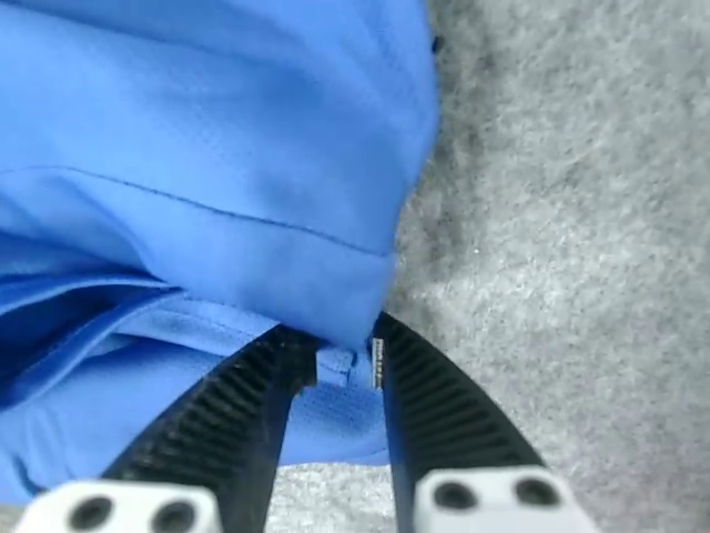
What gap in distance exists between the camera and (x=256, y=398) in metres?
0.100

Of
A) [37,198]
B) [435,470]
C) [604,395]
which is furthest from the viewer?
[604,395]

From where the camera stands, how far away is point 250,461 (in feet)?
0.286

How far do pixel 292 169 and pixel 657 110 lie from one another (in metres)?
0.081

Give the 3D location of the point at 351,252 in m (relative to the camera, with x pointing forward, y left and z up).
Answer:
(0.096, 0.000, 0.001)

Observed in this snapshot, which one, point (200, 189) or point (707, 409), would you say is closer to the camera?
point (200, 189)

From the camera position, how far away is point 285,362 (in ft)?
0.370

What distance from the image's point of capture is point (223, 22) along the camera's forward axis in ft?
0.289

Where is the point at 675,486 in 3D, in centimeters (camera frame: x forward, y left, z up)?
(16.7, -10.9, -7.6)

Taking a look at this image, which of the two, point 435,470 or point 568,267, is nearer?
point 435,470

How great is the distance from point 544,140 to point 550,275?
1.43 inches

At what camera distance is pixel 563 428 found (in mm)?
156

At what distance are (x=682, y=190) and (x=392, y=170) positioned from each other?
0.242 ft

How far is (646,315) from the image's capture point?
0.135 meters

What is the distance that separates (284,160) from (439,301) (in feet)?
0.214

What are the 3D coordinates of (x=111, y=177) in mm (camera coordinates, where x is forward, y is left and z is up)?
(94, 44, 15)

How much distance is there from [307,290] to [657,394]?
11.5 cm

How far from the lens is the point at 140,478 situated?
79 mm

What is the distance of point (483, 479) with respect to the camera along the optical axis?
0.248 feet

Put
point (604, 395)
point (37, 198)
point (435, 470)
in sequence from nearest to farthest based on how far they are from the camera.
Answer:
point (435, 470), point (37, 198), point (604, 395)

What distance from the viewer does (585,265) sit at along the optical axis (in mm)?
129
